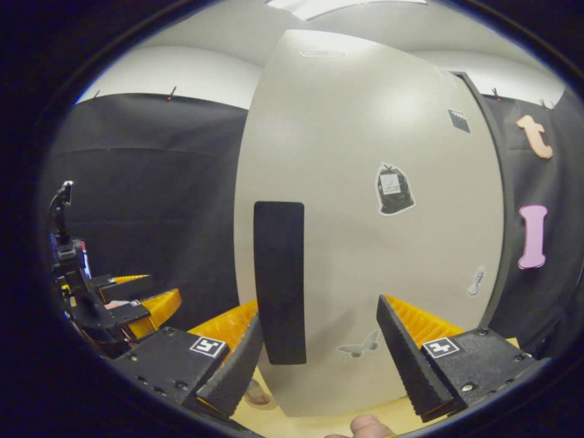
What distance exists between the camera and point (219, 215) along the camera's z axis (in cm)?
91.7

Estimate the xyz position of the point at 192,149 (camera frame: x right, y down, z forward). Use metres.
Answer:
(-0.642, -0.482, 1.050)

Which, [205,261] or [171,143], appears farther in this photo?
[171,143]

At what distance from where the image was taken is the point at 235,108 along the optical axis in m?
1.06

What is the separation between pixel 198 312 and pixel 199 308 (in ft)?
0.13

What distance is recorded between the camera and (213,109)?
100.7 cm

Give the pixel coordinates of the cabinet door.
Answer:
(361, 243)

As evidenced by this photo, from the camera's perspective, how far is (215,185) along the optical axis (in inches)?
37.82

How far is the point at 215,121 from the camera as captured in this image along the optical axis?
105.0 centimetres

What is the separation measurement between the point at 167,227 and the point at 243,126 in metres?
0.78

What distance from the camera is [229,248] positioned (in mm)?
869

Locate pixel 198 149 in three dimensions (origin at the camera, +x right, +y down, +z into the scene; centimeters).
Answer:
(-59.0, -47.5, 104.0)

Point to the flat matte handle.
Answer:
(279, 283)

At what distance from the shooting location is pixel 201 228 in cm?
92.2

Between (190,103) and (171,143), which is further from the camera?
(171,143)

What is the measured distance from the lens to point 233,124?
103.8cm

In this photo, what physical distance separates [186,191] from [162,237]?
1.086 feet

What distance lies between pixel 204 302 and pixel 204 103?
51.19 inches
